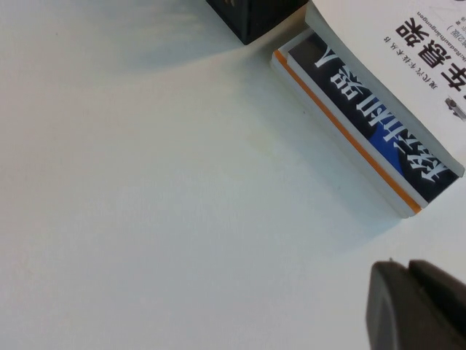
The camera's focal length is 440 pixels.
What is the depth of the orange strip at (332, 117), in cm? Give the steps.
True size ≈ 19.2 cm
Opposite edges: (274, 52), (418, 211)
Size in pixels = √((418 - 274)² + (211 - 52)²) = 215 px
Distance from the camera = focal length × true size / size in pixels = 440 × 19.2 / 215 = 39.3 cm
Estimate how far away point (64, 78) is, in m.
0.45
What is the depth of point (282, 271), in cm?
38.7
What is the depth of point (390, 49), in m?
0.37
